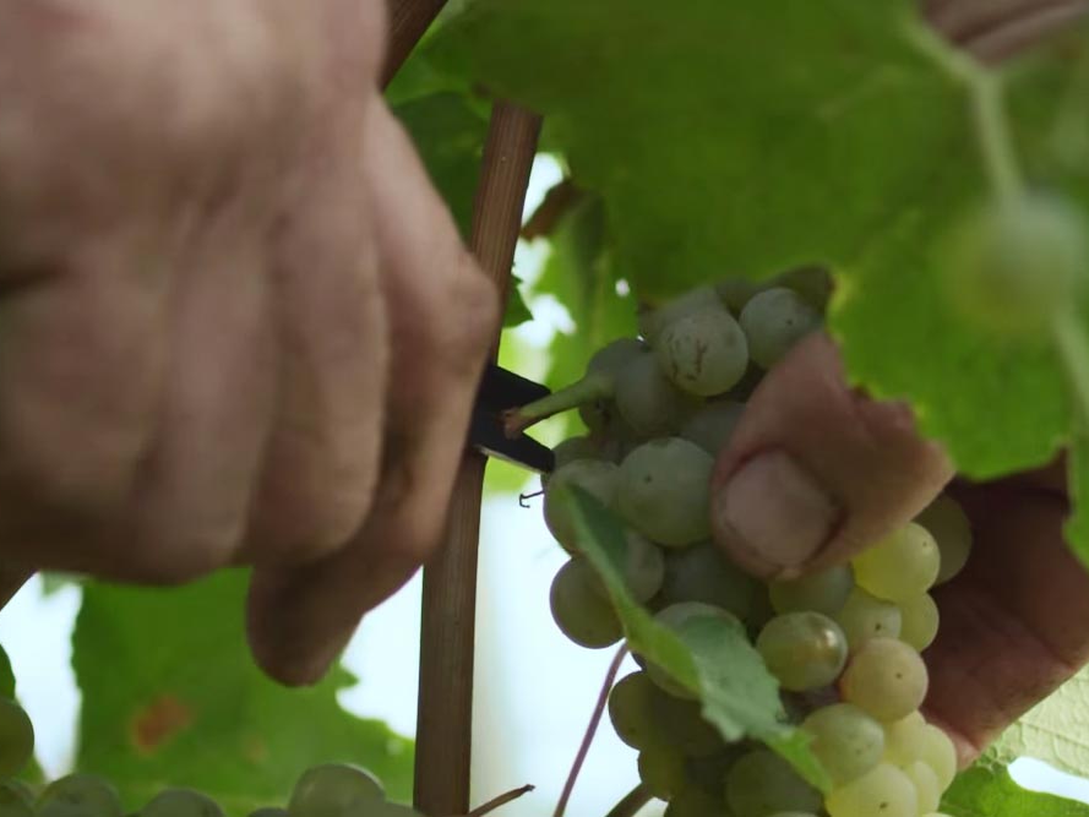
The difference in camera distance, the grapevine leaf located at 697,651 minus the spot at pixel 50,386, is 0.207 m.
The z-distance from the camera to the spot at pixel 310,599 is 0.632 m.
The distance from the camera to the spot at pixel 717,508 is 0.783 m.
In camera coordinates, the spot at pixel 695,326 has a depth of 0.815 m.
